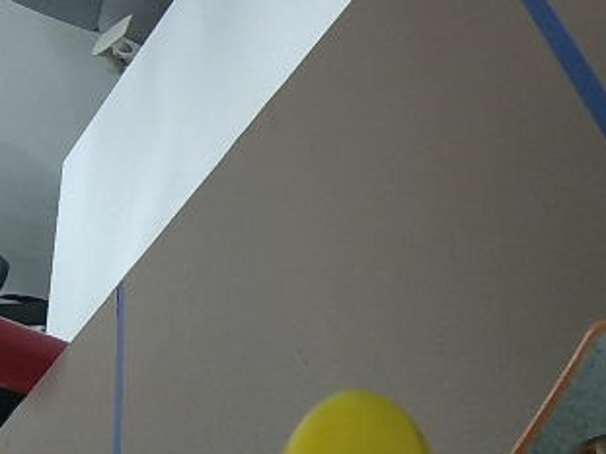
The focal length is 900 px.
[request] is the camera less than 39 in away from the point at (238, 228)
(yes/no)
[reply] Yes
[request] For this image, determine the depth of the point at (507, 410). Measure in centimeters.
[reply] Roughly 35.3 cm.
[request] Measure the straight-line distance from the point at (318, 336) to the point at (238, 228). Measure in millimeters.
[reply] It comes to 154 mm.
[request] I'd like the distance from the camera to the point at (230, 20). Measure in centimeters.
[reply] Close to 111.7 cm.
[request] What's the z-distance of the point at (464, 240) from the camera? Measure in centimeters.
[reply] Roughly 41.8 cm.
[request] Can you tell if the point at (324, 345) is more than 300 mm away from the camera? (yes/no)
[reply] Yes
